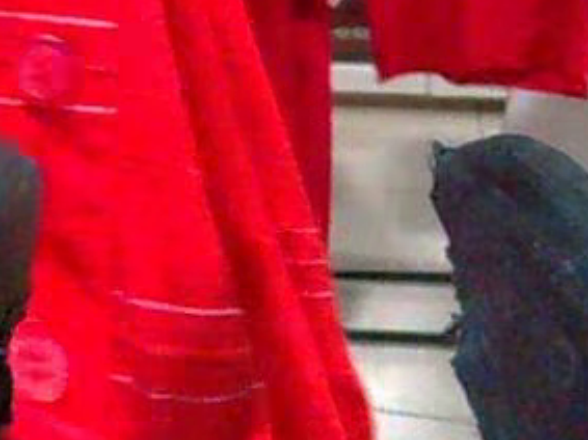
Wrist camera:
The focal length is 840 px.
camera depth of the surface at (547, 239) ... 3.2 inches
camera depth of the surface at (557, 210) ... 3.3 inches
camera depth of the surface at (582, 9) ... 34.8 inches
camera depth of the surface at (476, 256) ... 3.8 inches
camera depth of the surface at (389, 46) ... 40.6 inches
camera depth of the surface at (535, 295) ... 3.3 inches
